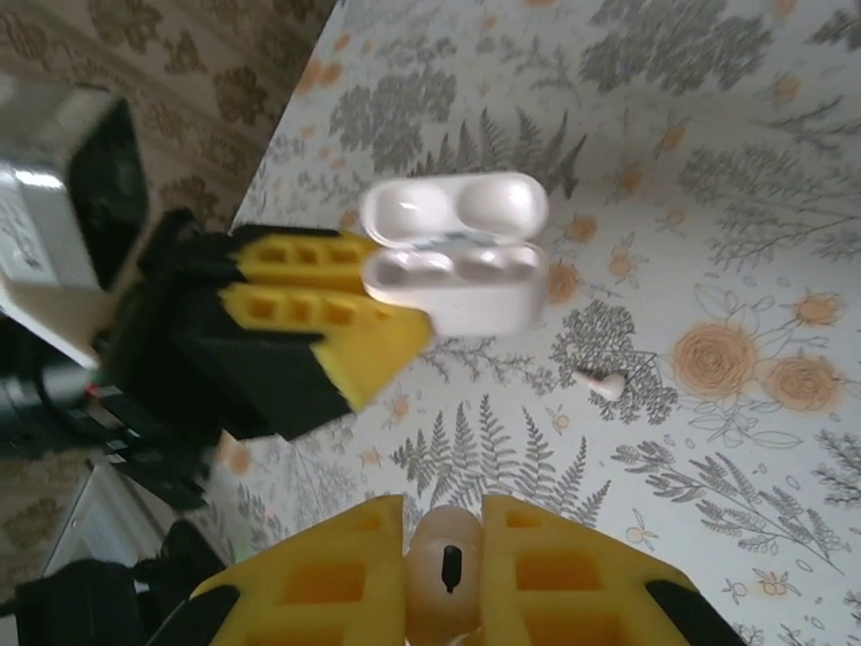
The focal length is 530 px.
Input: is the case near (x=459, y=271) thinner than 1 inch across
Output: Nope.
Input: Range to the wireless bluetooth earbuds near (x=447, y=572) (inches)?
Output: 3.1
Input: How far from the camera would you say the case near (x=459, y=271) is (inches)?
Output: 6.7
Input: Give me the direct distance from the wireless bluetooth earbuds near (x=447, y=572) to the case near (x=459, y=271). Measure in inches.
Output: 4.2
